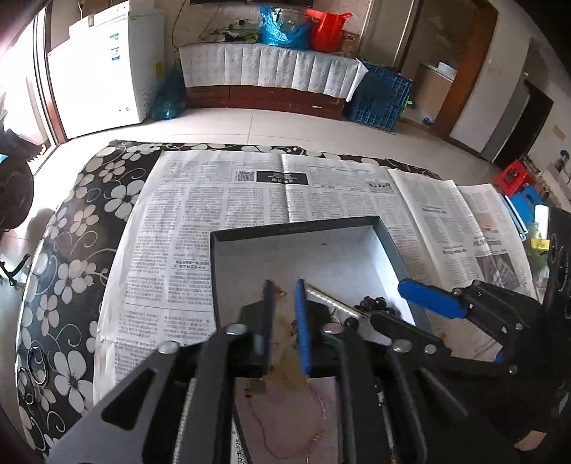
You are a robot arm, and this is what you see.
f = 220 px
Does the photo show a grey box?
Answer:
yes
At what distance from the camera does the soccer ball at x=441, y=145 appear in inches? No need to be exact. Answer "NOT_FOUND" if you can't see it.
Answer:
NOT_FOUND
